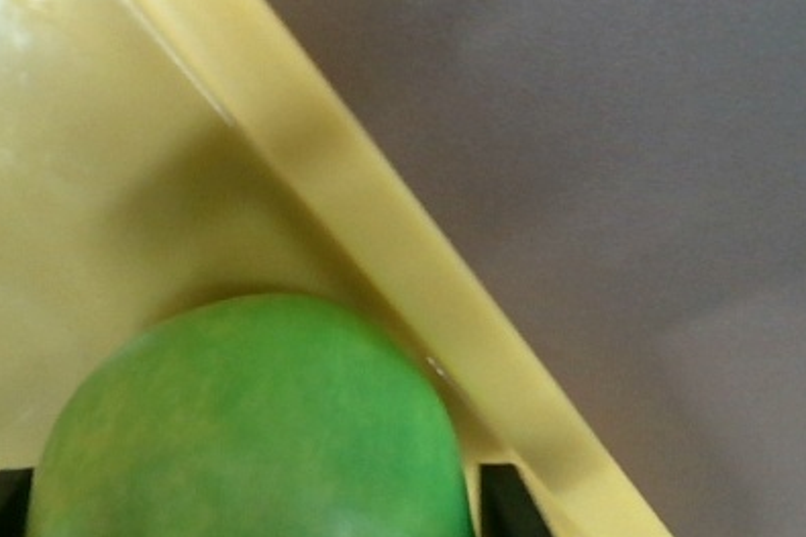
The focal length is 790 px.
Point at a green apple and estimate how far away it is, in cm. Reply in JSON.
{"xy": [249, 501], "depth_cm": 11.0}
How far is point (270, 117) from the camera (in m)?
0.117
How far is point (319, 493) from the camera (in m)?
0.112
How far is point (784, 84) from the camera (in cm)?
14.8
